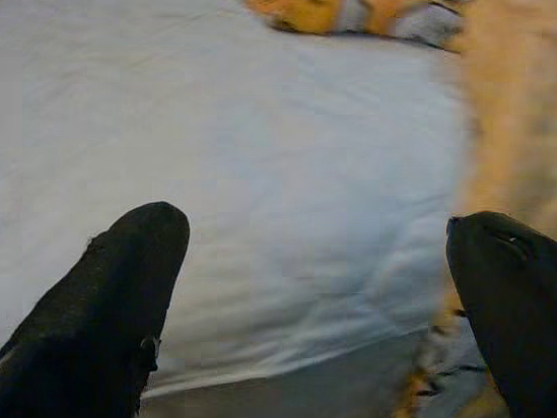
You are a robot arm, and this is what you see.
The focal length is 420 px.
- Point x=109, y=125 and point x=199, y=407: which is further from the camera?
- Point x=109, y=125.
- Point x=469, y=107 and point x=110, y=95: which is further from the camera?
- Point x=110, y=95.
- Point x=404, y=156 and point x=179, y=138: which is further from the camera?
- Point x=179, y=138.
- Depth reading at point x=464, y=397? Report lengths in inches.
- 17.6in.
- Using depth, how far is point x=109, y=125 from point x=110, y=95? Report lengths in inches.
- 3.3in.
